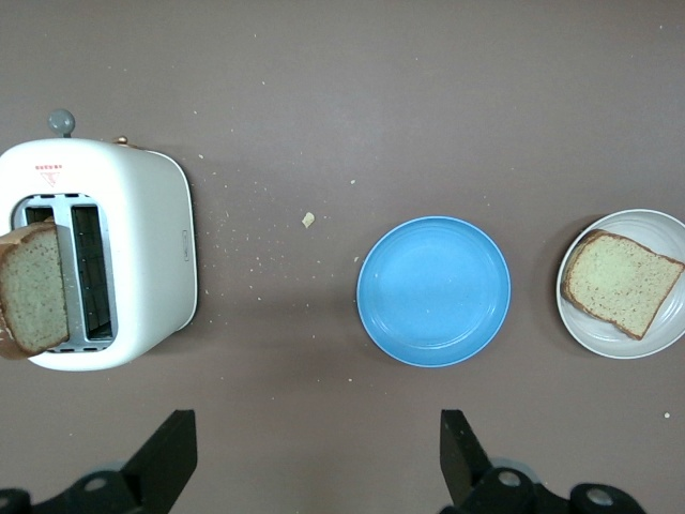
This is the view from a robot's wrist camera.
Q1. Would a move to the left bring the gripper in line with the blue plate at (435, 289)? Write 1 for yes and 0 for no.
A1. 0

Q2. What distance separates the blue plate at (435, 289) from the camera? [millimeters] A rough figure will do. Say it as you would aloud.
A2. five hundred fifty millimetres

